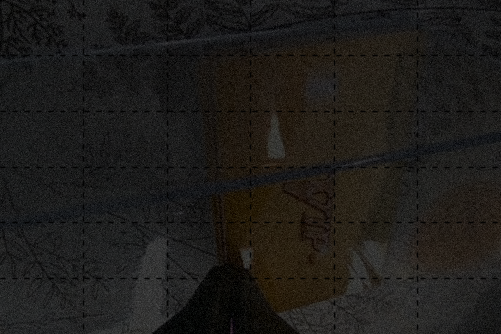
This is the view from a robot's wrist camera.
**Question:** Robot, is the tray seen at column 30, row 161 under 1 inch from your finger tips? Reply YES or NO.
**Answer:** NO

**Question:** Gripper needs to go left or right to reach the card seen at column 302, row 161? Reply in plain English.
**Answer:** Horizontally, the card seen at column 302, row 161 is offset from the gripper to the right.

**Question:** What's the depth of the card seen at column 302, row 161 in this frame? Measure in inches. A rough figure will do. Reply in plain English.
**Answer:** The card seen at column 302, row 161 has a depth from the camera of 6 inches.

